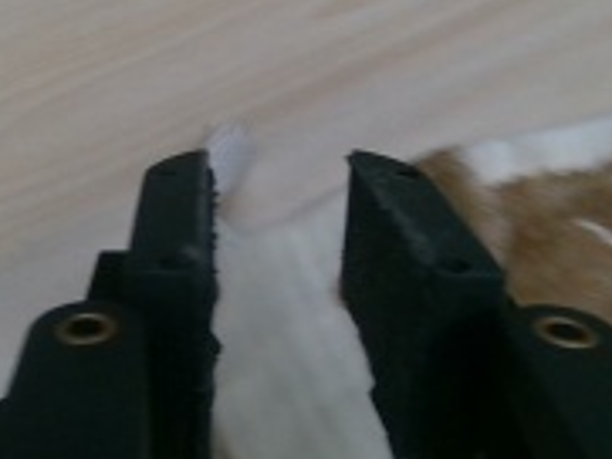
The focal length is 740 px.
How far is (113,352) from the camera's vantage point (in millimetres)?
69

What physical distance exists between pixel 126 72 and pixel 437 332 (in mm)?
114

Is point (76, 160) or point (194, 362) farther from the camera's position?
point (76, 160)

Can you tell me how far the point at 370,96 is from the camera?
17.1cm

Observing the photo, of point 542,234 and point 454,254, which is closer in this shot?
point 454,254

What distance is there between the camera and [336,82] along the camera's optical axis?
171mm

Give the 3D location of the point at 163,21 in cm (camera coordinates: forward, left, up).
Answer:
(17.5, 3.5, 5.1)

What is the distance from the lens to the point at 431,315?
0.079 m

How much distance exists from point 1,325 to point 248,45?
86 mm

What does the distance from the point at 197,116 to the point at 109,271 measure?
0.084 m

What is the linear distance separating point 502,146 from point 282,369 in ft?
0.231

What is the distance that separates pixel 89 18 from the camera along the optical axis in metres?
0.173

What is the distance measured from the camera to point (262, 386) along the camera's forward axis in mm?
140

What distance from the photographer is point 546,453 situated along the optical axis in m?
0.066

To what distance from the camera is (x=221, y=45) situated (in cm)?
17.3

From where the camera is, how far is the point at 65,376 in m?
0.065

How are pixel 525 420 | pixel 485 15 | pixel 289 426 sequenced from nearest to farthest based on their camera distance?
1. pixel 525 420
2. pixel 289 426
3. pixel 485 15

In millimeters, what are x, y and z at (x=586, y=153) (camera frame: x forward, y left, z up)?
(169, -61, 17)

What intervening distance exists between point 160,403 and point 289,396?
6.1 centimetres

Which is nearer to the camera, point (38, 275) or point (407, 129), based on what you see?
point (38, 275)

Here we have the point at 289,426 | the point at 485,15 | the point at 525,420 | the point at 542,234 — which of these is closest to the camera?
the point at 525,420

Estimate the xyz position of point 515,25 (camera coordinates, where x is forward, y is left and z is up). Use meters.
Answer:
(0.184, -0.051, 0.051)
